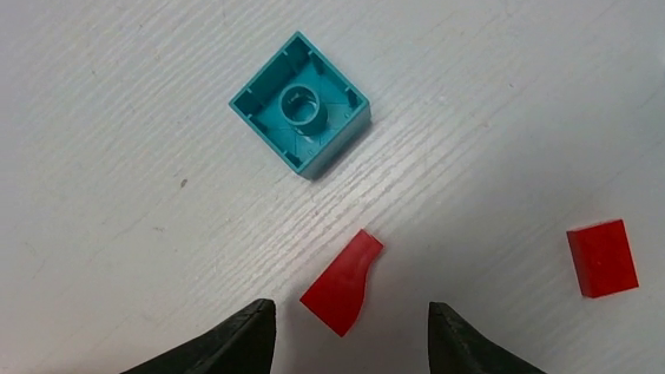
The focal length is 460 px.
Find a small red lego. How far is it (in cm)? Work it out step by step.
Pixel: (601, 254)
Edge pixels: (594, 225), (611, 293)
Span in the image = √((611 − 594)² + (293 − 225)²) = 70 px
Real span ≈ 2.3 cm
Depth = focal length × real span ÷ span in the image = 460 × 2.3 ÷ 70 = 15.1 cm
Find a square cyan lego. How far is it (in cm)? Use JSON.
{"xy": [300, 105], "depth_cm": 15.3}
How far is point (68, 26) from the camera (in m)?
0.17
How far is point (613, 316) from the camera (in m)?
0.16
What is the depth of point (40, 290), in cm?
17.5
